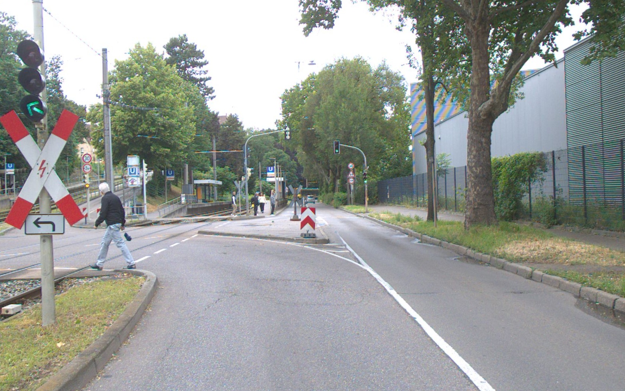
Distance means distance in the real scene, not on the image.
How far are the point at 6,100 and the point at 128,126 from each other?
25.7m

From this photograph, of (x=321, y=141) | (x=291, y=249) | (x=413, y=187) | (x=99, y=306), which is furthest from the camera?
(x=321, y=141)

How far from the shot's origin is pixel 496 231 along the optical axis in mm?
18119

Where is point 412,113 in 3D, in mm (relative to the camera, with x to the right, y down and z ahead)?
(10912, -8487, 70391)

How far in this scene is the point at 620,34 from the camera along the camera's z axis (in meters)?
15.2

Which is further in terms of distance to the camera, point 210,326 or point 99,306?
point 99,306

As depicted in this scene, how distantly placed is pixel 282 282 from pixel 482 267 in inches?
209

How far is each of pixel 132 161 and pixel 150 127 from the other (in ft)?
20.8

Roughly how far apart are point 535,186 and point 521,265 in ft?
42.9

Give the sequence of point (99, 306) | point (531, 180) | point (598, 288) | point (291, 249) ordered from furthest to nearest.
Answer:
point (531, 180)
point (291, 249)
point (598, 288)
point (99, 306)

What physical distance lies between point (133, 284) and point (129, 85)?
159 ft

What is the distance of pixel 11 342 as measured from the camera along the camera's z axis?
6392 mm

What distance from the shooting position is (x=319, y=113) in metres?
68.9

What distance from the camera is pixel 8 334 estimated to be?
6.68 meters

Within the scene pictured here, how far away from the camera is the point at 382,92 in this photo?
73.0 m

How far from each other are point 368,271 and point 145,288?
504 centimetres

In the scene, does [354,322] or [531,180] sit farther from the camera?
[531,180]

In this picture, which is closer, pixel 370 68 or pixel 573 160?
pixel 573 160

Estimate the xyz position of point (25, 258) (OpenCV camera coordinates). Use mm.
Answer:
(-7871, 1651, 17821)

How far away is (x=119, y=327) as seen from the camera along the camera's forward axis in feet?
22.4

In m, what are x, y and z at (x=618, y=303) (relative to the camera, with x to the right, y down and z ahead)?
(4.39, 1.48, 9.29)

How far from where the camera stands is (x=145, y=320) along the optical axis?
778 centimetres

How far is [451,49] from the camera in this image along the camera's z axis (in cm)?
2330
